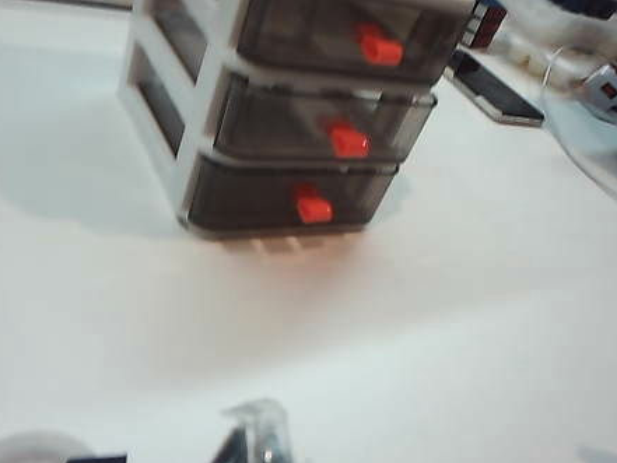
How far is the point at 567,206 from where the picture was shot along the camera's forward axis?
569mm

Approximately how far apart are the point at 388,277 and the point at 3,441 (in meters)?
0.23

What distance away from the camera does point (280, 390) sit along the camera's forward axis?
0.977ft

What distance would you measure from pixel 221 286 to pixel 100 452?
0.11m

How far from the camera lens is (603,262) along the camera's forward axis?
1.661ft

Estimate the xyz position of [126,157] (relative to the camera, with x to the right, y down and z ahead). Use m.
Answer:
(-0.115, -0.047, 0.403)

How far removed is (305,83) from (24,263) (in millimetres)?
164

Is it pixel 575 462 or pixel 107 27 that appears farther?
pixel 107 27

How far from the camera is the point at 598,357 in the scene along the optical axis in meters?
0.40

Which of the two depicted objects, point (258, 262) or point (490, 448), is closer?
point (490, 448)

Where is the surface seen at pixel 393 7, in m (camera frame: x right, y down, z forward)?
(0.044, -0.115, 0.321)

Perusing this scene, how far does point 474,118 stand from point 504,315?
12.82 inches

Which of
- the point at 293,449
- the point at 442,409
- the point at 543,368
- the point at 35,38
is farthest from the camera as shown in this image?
the point at 35,38

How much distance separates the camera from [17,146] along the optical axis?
14.74 inches

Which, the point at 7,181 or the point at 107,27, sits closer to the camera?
the point at 7,181

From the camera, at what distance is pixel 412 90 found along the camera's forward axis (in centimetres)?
36.4

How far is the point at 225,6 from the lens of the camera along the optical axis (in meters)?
0.30

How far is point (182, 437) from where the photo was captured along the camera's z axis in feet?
0.86

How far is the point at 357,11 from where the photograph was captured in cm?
31.2

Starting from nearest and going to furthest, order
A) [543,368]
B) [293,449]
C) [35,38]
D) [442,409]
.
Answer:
1. [293,449]
2. [442,409]
3. [543,368]
4. [35,38]

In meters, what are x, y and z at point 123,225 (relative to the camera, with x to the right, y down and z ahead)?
(-0.101, -0.003, 0.351)

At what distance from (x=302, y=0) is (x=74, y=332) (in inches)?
7.23

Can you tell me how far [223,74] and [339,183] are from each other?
108 millimetres
